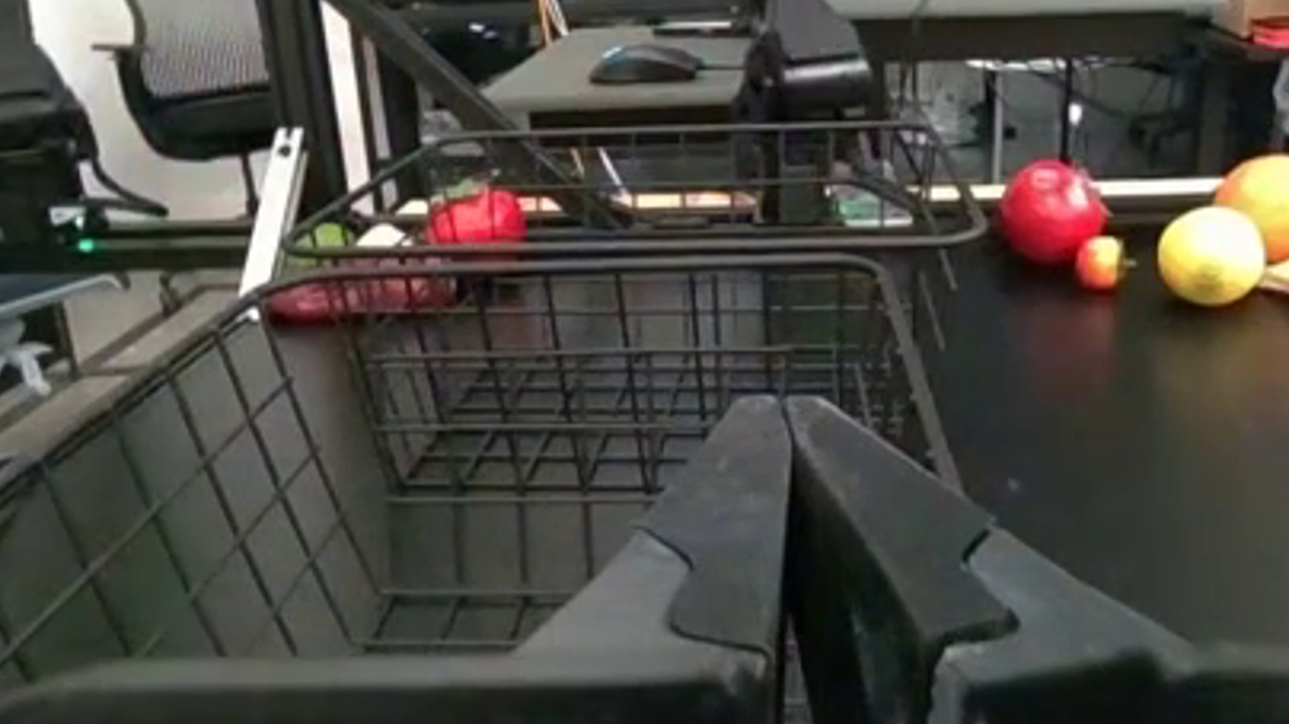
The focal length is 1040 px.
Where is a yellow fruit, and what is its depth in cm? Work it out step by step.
Pixel: (1214, 256)
Edge pixels: (1212, 208), (1212, 304)
Apparent size = 304 - 208 = 96 px
Real size: about 5.8 cm
Depth = focal length * real size / apparent size = 1040 * 5.8 / 96 = 62.8 cm
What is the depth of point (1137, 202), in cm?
81.9
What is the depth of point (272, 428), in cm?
54.7
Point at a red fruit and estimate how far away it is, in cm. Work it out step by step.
Pixel: (1051, 208)
Edge pixels: (1013, 247), (1086, 175)
Apparent size = sqrt((1086 - 1013)^2 + (247 - 175)^2) = 103 px
Real size: about 6.7 cm
Depth = focal length * real size / apparent size = 1040 * 6.7 / 103 = 67.7 cm
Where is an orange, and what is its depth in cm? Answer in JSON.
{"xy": [1277, 192], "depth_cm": 64.8}
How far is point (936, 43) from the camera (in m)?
1.081
